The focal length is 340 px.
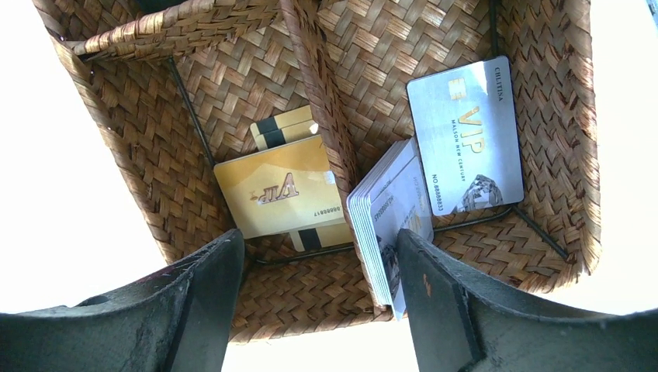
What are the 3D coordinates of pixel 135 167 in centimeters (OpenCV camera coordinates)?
(-9.6, -1.1, 16.6)

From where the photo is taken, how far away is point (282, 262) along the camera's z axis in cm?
23.6

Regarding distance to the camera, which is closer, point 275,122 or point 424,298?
point 424,298

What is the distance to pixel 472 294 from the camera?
0.077m

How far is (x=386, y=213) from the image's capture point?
0.142 metres

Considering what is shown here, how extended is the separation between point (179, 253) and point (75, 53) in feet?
0.343

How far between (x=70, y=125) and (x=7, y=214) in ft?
0.351

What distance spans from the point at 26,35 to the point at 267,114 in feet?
0.542

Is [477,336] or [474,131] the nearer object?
[477,336]

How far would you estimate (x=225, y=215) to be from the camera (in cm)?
22.9

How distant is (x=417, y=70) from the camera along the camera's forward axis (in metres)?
0.191

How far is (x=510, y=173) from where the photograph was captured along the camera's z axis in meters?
0.195

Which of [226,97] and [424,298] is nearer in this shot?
[424,298]

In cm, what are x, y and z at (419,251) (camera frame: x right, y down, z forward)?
(3.0, 2.1, 11.3)

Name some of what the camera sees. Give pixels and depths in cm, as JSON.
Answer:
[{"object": "basket", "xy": [310, 294], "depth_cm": 19.6}]

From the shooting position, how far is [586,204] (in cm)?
14.1

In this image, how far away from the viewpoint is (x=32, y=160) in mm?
247

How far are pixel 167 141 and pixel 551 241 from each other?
8.40 inches
